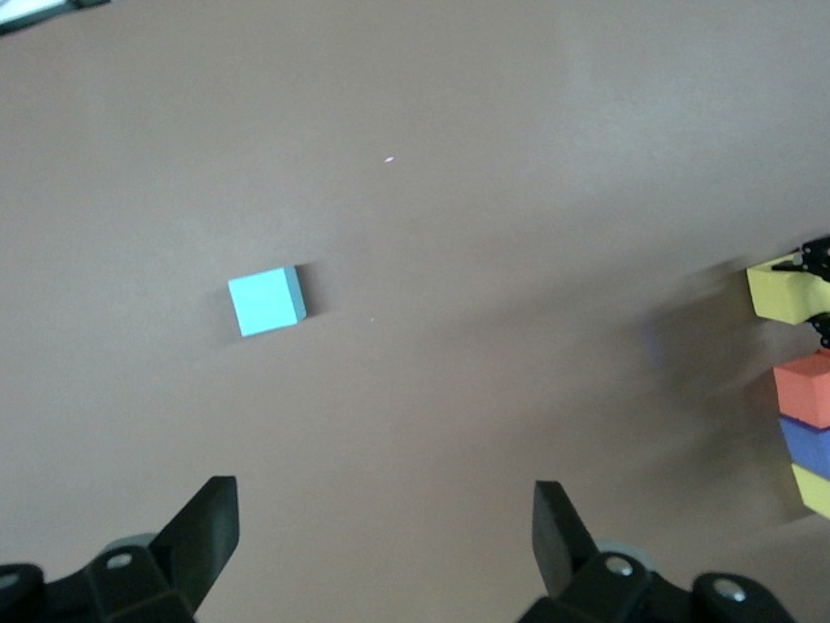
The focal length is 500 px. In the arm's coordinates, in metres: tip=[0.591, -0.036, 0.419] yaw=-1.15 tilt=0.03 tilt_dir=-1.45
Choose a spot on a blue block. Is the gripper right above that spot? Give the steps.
Blue block: at (266, 297)
Going straight down, the gripper lands at: (398, 335)
Offset right in the image: about -0.133 m
Offset up in the image: about 0.051 m
Image right, in the arm's axes = (cos(yaw), sin(yaw)) = (cos(-1.15), sin(-1.15)) = (0.408, -0.913)
Image up, in the arm's axes = (-sin(yaw), cos(yaw)) = (0.913, 0.408)
Move = offset right * image right + offset up * image up = -0.133 * (0.408, -0.913) + 0.051 * (0.913, 0.408) = (-0.008, 0.142) m
New position = tip + move = (0.591, -0.036) + (-0.008, 0.142) = (0.583, 0.106) m
Distance to move = sqrt((-0.008)^2 + 0.142^2) = 0.142 m
Lined up (within 0.02 m)? 0.142 >= 0.02, so no
